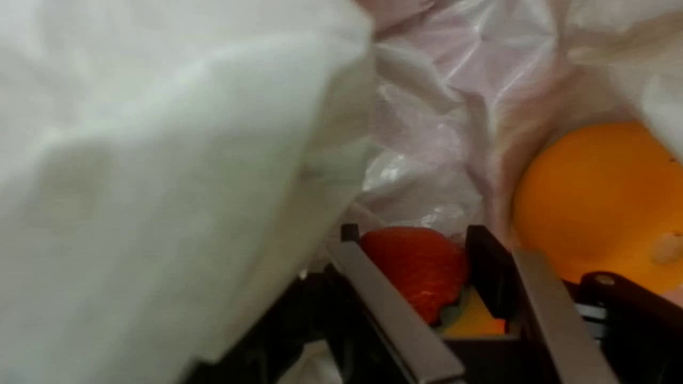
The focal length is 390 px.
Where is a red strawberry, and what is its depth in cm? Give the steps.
Pixel: (420, 260)
Opposite edges: (392, 227), (456, 300)
Apparent size = √((456 - 392)² + (300 - 227)²) = 97 px
Actual size ≈ 3.5 cm
Distance from the camera = focal length × actual size / apparent size = 390 × 3.5 / 97 = 14.1 cm
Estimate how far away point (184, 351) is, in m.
0.099
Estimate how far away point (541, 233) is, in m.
0.168
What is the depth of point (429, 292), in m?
0.133
